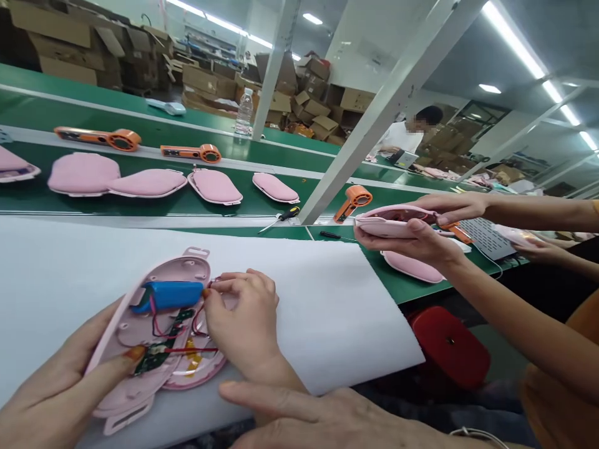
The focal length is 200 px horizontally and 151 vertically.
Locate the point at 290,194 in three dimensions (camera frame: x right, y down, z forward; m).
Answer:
(-0.027, -0.121, 0.598)

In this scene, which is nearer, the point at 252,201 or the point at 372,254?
the point at 372,254

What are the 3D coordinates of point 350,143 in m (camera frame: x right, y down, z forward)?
(0.096, -0.198, 0.361)

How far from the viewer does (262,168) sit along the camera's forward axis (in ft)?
2.411

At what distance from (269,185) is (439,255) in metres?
0.499

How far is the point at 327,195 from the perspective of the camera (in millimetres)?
450

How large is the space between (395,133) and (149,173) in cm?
192.0

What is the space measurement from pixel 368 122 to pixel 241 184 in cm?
43.2

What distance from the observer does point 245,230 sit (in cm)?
45.7

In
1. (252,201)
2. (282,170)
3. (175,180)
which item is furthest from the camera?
(282,170)

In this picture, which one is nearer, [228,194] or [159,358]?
[159,358]

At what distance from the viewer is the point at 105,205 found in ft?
1.561

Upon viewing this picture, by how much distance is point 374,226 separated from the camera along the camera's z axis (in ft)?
0.887

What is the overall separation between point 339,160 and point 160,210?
442 mm

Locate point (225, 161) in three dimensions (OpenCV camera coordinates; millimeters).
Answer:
(-260, -298, 720)

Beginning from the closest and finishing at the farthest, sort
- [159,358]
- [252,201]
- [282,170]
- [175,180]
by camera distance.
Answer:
[159,358]
[175,180]
[252,201]
[282,170]

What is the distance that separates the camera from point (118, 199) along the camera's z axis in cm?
49.2

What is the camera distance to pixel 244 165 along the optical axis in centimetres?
71.5

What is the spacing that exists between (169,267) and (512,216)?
0.577 metres

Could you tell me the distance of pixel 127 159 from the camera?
1.916 feet

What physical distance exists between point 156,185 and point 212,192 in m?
0.108

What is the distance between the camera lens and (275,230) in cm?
49.3
